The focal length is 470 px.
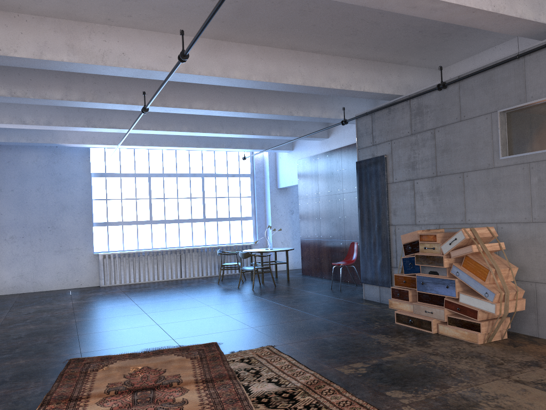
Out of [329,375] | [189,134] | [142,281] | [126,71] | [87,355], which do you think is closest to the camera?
[329,375]

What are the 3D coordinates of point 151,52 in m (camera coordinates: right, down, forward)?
(-1.80, -2.07, 6.01)

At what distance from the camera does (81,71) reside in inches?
234

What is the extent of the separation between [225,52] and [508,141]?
12.7 feet

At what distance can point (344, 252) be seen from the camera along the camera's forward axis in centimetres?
1105

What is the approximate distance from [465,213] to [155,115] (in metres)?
6.49

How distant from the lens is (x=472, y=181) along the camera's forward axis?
20.5 ft

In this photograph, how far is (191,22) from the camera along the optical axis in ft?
19.0

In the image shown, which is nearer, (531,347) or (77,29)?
(531,347)

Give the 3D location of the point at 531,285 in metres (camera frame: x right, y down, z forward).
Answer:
(2.79, 0.82, 5.52)

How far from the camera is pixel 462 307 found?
5503 millimetres

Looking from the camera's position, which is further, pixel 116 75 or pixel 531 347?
pixel 116 75

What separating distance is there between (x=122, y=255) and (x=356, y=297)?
22.4 ft

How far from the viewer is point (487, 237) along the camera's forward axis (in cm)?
554

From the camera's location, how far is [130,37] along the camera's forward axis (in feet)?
19.4

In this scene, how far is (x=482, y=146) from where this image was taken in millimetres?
6092

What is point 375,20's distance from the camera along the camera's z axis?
5978mm

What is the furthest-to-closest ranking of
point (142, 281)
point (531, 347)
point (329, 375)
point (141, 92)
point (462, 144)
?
1. point (142, 281)
2. point (141, 92)
3. point (462, 144)
4. point (531, 347)
5. point (329, 375)

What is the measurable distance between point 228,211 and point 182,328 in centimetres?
760

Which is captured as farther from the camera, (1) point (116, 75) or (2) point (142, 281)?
(2) point (142, 281)

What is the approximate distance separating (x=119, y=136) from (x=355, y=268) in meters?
6.39

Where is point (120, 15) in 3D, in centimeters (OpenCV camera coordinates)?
(-203, -234, 554)

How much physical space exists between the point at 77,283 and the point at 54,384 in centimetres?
844
